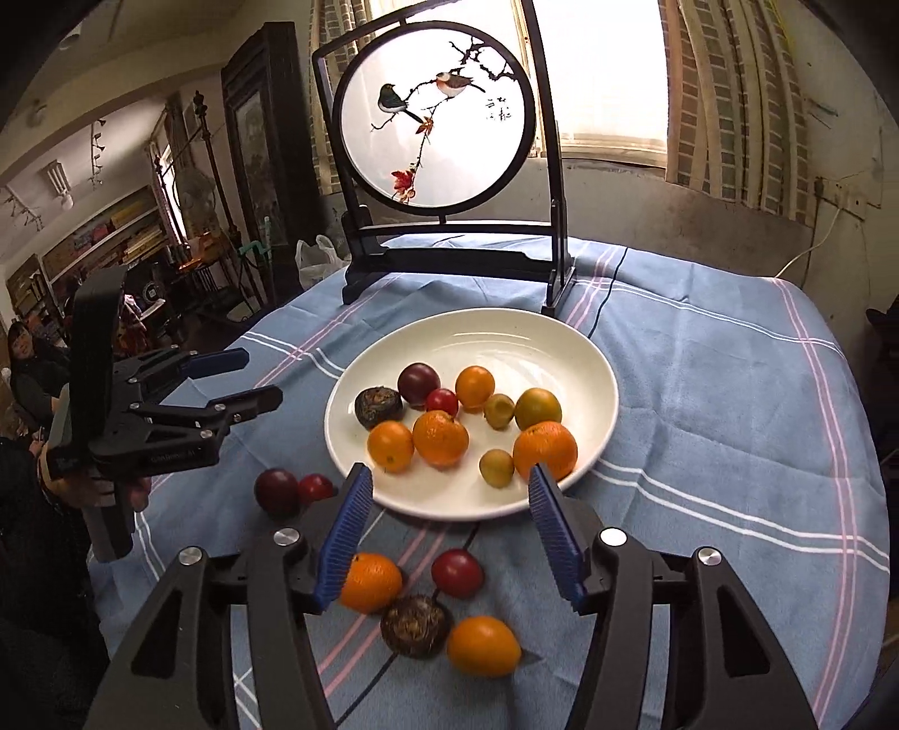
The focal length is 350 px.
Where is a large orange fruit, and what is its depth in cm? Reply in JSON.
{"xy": [548, 442], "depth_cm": 22.0}
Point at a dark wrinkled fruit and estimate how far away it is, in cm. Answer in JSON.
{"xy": [413, 622], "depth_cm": 16.4}
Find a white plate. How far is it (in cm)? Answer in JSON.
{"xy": [526, 348], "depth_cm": 35.8}
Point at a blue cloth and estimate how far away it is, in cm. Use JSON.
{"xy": [741, 447], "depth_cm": 22.3}
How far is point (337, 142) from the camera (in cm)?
41.7
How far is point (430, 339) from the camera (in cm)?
38.8
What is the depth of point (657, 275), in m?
0.466
